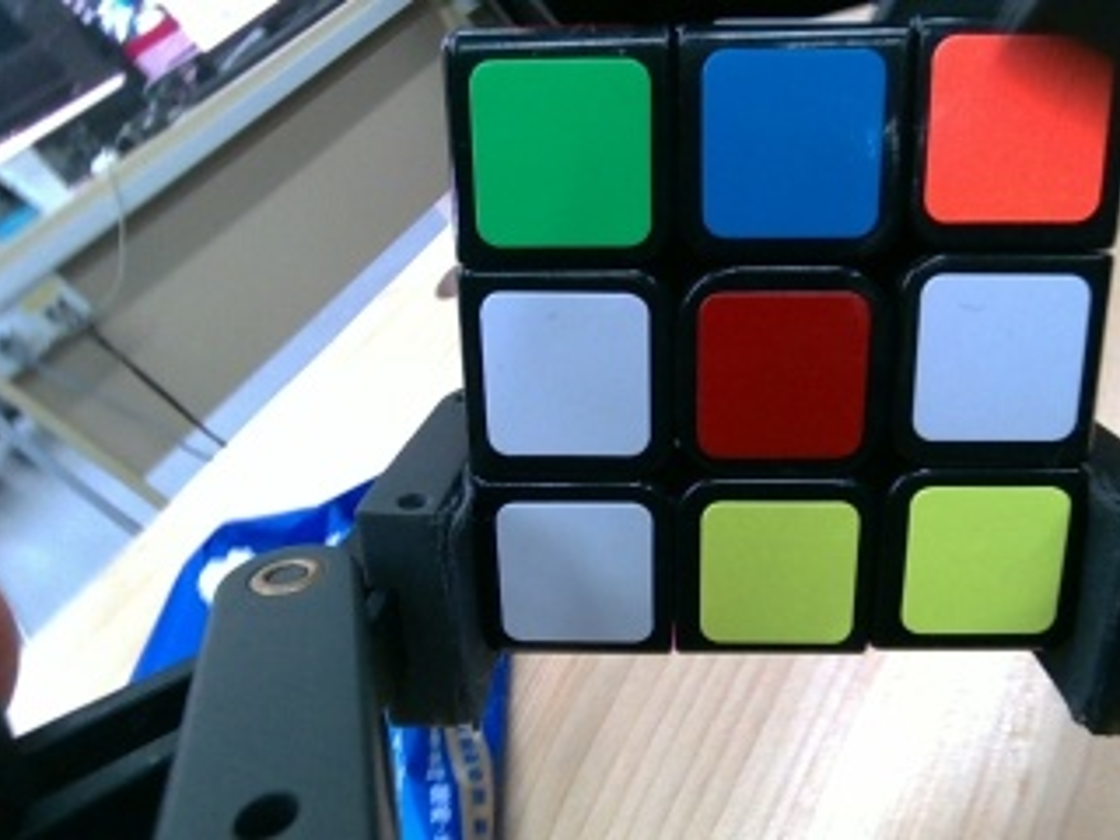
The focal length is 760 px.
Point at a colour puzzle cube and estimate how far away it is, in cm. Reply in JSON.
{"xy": [789, 211], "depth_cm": 7.2}
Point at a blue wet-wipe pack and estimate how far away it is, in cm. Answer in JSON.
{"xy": [442, 761], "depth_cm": 19.2}
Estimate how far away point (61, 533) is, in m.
2.15
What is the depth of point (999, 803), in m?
0.15
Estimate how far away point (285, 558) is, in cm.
7.4
